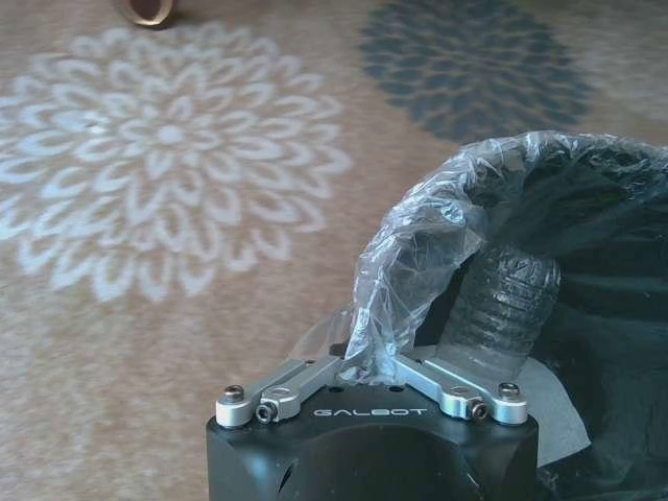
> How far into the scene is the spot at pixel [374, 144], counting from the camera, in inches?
21.5 in
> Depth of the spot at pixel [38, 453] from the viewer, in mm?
350 mm
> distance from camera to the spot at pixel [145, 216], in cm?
46.0 cm
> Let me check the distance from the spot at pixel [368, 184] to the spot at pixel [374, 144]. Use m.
0.066 m
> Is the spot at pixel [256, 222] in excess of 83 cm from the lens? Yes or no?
no
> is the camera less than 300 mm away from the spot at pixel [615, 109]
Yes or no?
no
